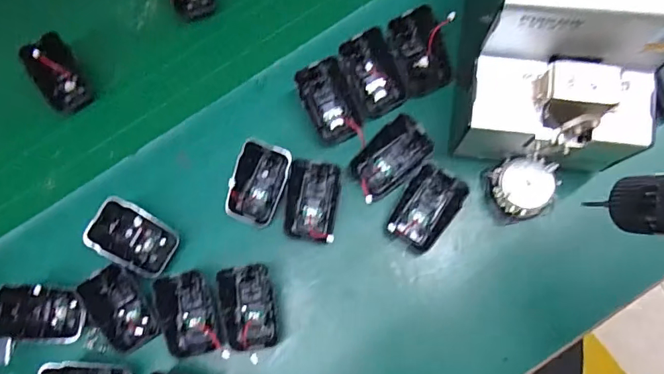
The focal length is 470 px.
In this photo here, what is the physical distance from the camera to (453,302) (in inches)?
15.50

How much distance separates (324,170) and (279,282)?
0.105 meters

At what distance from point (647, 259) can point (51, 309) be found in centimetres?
49.4

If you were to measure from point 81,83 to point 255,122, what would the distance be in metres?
0.181

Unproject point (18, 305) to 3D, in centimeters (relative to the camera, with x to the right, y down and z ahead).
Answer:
(-26.2, 9.9, 37.6)

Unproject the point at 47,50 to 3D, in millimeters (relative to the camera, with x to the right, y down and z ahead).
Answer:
(-269, -128, 432)

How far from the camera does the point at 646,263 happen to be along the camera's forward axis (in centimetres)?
37.6

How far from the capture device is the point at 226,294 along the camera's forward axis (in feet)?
1.254

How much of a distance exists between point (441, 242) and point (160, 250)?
0.245 meters

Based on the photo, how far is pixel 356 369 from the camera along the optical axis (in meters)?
0.383

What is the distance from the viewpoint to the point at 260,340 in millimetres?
381

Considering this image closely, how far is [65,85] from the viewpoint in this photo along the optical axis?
0.444m

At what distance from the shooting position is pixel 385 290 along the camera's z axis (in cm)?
39.4

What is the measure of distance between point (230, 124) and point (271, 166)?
6.4cm

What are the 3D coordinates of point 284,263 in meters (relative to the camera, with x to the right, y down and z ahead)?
(-0.041, 0.066, 0.398)

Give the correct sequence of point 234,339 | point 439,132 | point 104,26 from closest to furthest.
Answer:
point 234,339 → point 439,132 → point 104,26

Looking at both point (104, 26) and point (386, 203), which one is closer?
point (386, 203)

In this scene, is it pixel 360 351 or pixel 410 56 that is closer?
pixel 360 351

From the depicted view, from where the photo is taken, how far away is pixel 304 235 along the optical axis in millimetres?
402

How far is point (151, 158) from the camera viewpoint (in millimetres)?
431

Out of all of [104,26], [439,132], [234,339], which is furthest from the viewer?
[104,26]

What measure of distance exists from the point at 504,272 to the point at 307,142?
20.3 cm
